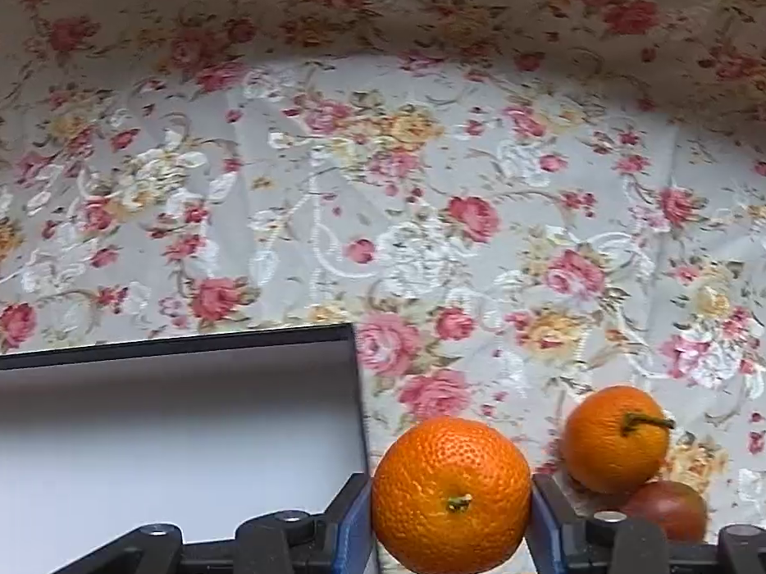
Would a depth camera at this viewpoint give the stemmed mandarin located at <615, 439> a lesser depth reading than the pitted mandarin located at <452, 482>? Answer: no
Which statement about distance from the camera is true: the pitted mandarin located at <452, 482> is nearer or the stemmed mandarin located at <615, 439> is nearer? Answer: the pitted mandarin is nearer
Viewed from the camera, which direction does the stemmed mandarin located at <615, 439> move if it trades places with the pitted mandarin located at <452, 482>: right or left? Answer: left
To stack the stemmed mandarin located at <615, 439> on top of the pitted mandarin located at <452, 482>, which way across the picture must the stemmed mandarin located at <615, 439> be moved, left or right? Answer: left
